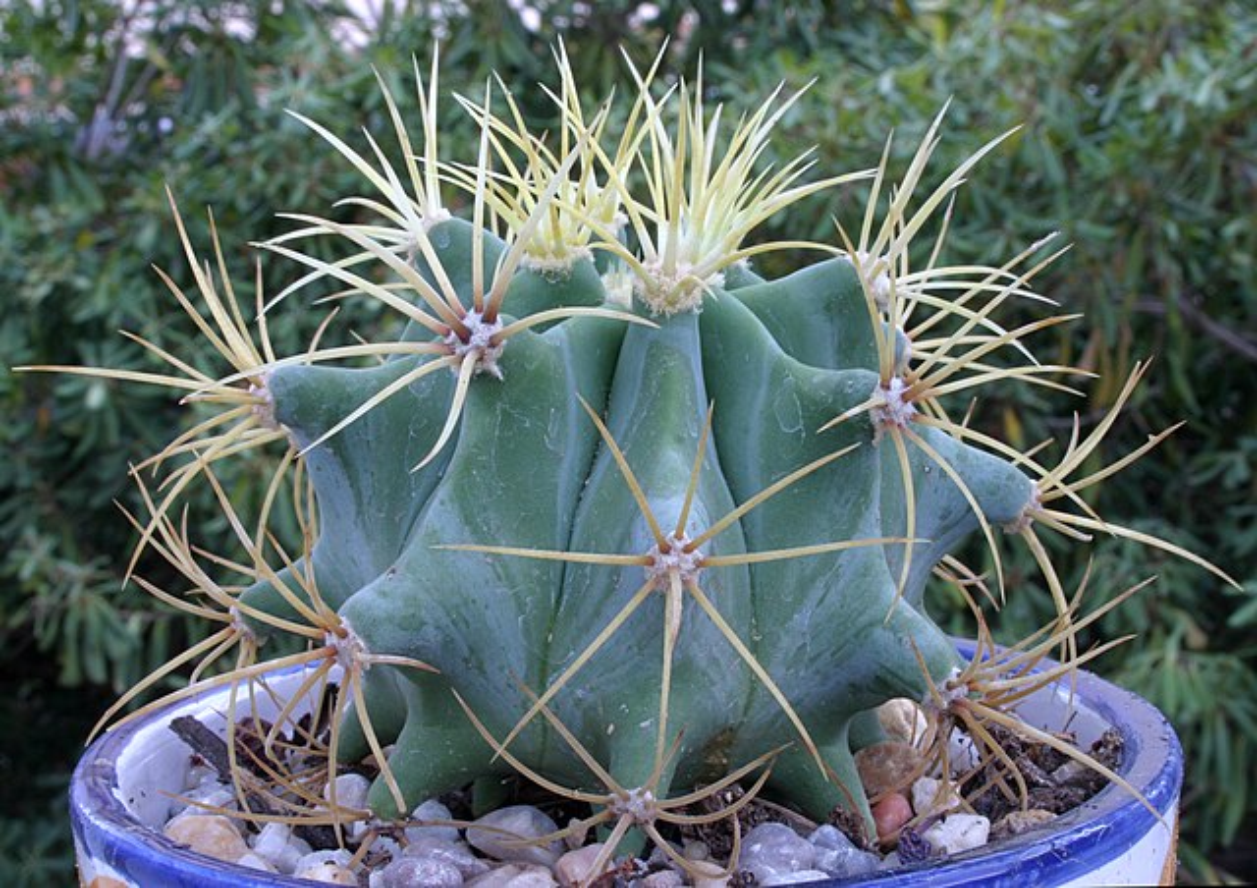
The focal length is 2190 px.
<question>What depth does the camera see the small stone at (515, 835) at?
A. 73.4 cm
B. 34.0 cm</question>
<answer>B</answer>
